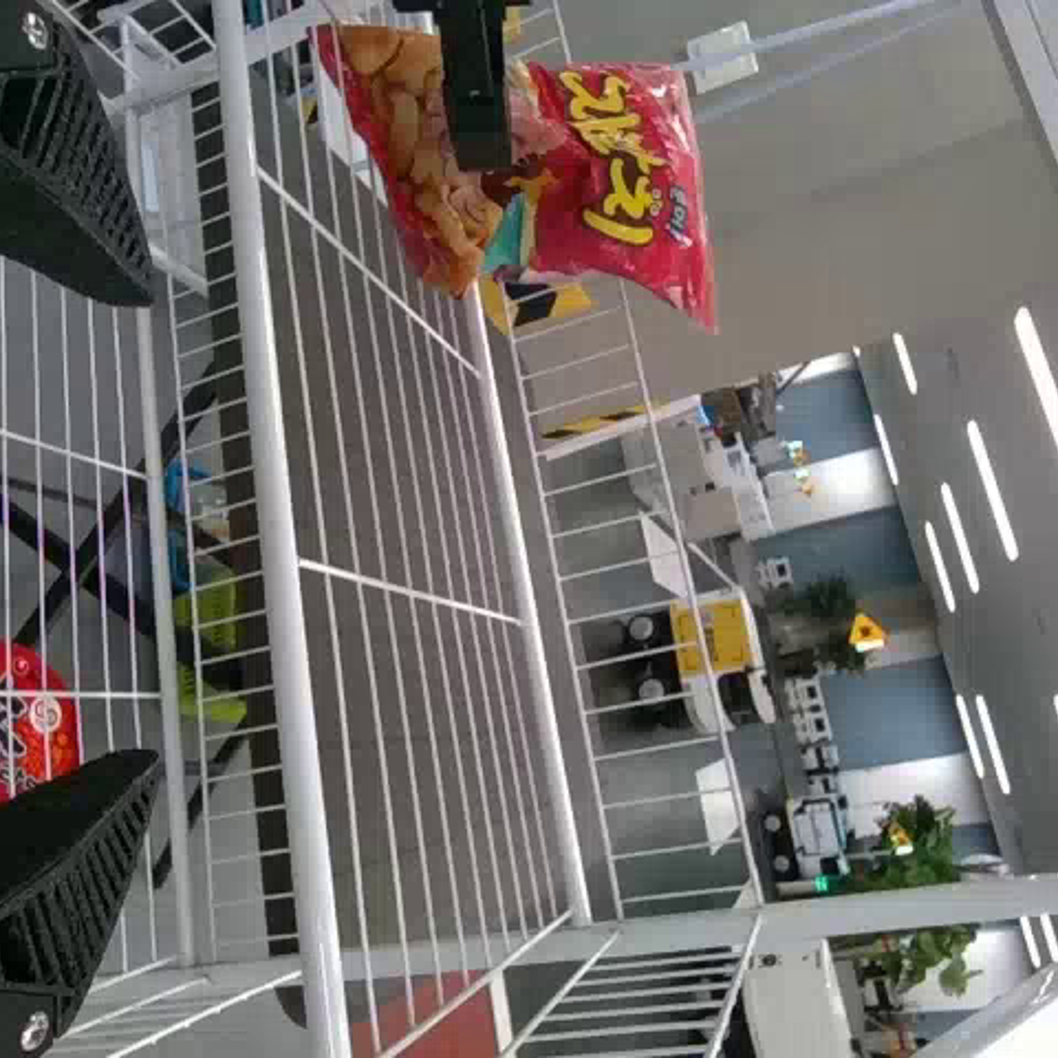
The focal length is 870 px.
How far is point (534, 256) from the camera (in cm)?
49.8
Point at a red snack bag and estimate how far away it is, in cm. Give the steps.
Pixel: (622, 186)
Opposite edges: (538, 198), (702, 198)
Apparent size = 702 - 538 = 164 px
Actual size ≈ 9.5 cm
Depth = focal length * actual size / apparent size = 870 * 9.5 / 164 = 50.4 cm
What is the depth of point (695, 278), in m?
0.496
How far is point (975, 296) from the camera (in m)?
2.043
